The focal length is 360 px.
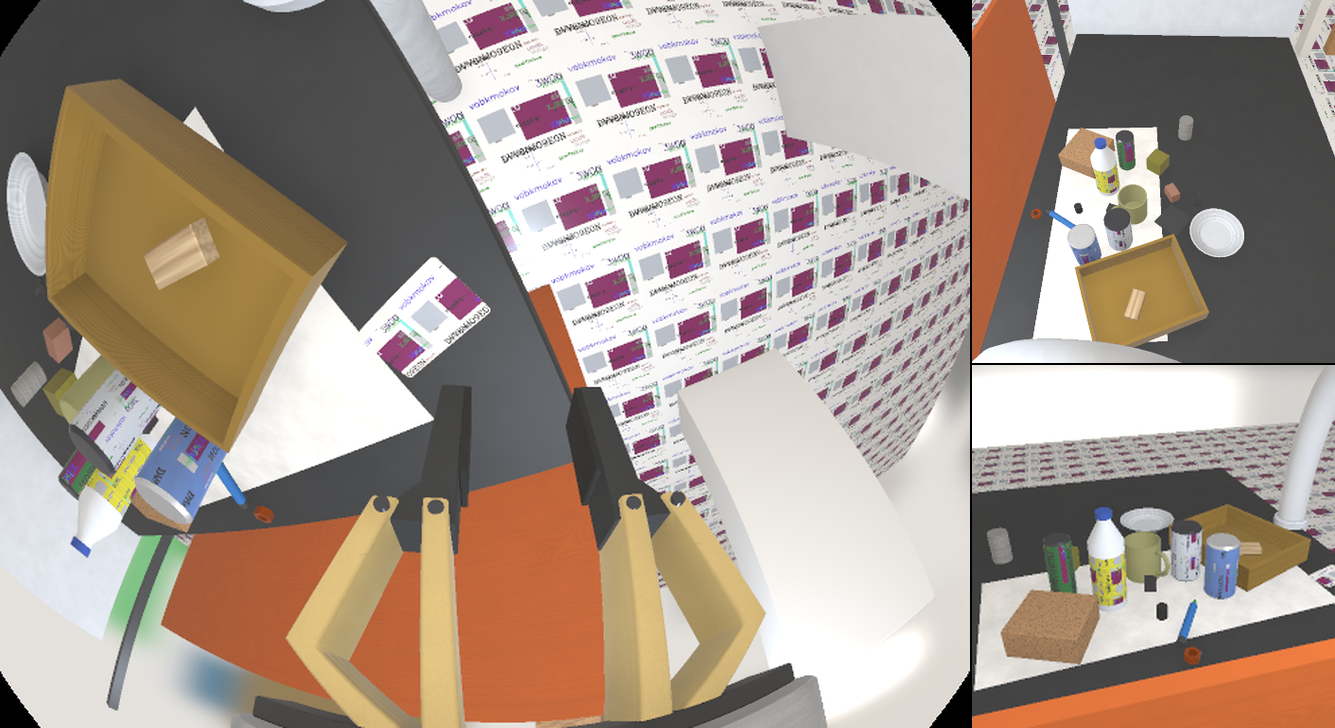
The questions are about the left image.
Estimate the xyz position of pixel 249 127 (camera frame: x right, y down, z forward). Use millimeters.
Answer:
(-147, -147, 154)

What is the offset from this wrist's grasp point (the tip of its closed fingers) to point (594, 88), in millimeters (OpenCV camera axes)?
(279, -754, 584)

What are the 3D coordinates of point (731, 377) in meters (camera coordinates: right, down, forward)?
(1.032, 0.054, 1.255)

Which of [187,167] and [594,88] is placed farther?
[594,88]

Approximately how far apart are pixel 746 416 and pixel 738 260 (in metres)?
0.584

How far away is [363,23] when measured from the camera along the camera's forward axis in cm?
12.5

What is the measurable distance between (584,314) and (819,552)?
110.8cm

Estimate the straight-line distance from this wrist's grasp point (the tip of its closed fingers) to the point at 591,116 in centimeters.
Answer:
97.5

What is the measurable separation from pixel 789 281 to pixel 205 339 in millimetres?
1677

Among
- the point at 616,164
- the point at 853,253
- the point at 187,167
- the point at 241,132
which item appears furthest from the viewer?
the point at 853,253

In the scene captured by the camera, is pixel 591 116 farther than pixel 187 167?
Yes

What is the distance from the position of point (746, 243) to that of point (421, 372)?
1.256 meters

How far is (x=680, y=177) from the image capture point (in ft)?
2.818

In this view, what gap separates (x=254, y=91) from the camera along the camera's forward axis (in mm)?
141

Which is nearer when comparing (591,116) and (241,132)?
(241,132)

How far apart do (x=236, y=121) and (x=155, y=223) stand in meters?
0.112

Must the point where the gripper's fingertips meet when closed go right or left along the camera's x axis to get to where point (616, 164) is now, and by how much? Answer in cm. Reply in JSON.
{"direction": "right", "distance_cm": 35.7}

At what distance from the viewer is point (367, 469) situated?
34.6 cm

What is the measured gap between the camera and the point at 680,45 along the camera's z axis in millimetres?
608

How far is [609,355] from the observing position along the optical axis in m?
1.251

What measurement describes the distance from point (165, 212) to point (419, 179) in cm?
20.3

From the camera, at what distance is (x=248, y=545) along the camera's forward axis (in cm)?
76.0

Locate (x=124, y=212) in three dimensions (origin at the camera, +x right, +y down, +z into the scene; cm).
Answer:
(-29.7, -12.5, 16.6)

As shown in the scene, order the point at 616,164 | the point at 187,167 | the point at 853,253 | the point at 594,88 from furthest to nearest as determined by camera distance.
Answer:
1. the point at 853,253
2. the point at 616,164
3. the point at 594,88
4. the point at 187,167

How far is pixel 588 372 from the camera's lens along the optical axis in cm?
129.9

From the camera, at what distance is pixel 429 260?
0.703 feet
